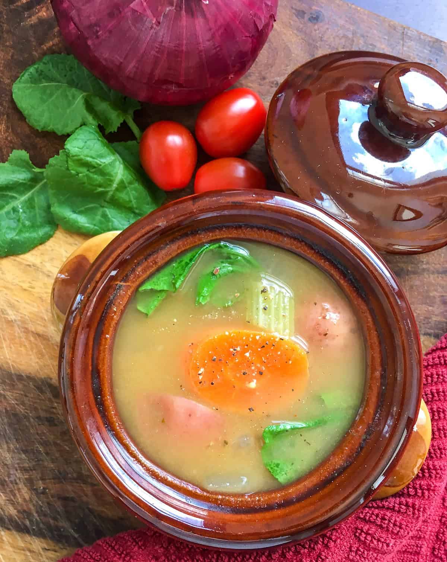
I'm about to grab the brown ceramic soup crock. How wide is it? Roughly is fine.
5 in
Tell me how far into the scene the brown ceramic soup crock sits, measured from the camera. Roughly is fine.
13 in
